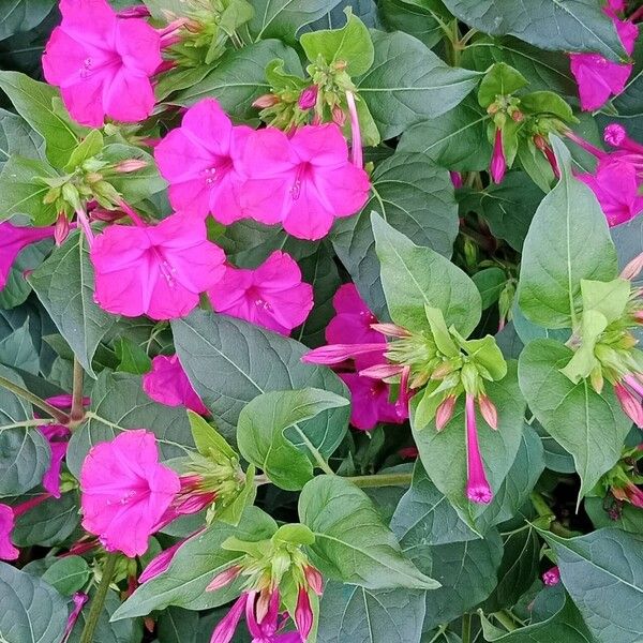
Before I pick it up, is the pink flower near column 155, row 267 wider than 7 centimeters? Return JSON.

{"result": false}

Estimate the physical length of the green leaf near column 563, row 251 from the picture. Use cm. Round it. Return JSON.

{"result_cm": 5}

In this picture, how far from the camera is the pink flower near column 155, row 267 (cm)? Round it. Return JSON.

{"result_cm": 37}

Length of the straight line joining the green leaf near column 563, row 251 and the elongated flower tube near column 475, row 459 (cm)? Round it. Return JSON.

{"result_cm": 6}

